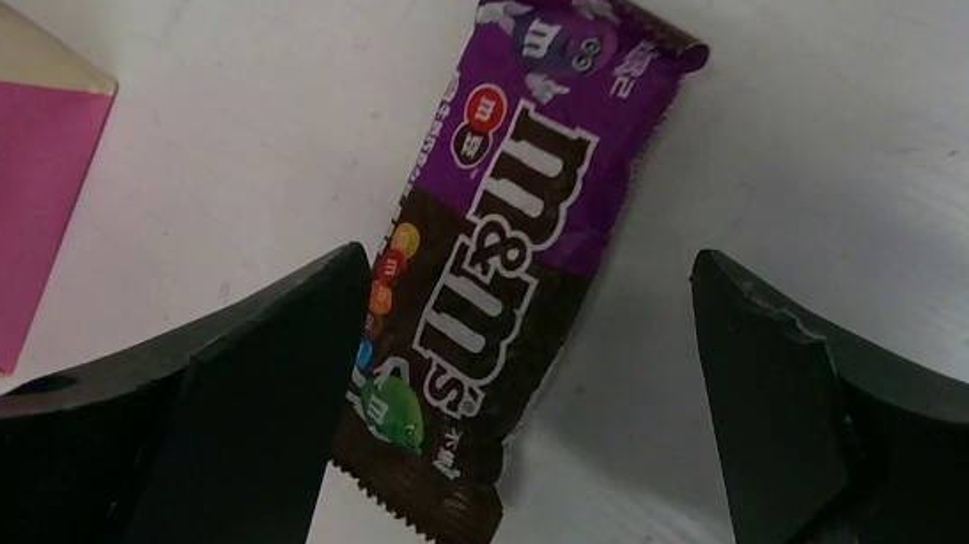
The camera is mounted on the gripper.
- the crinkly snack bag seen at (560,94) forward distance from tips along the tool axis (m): 0.026
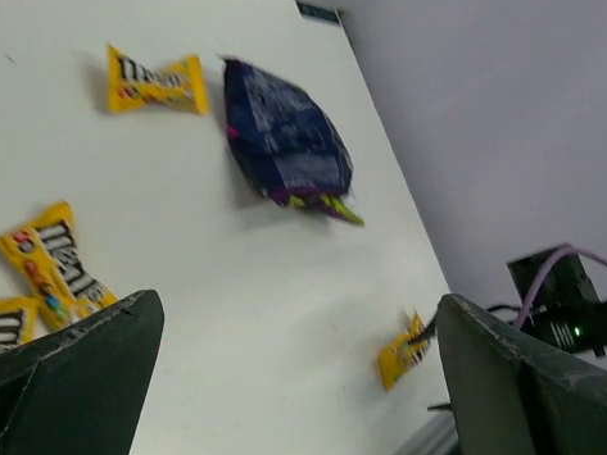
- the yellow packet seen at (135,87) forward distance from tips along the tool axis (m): 0.364
